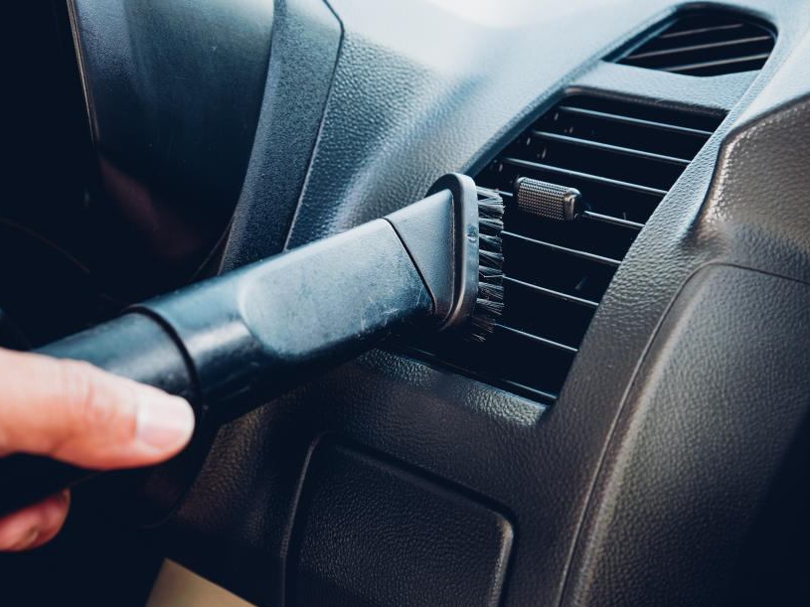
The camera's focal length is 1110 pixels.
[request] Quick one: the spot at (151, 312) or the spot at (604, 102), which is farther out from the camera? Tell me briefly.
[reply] It would be the spot at (604, 102).
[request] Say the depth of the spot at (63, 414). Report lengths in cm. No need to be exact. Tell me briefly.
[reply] I'd estimate 26 cm.
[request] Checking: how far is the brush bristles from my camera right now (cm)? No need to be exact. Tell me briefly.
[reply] Roughly 37 cm.
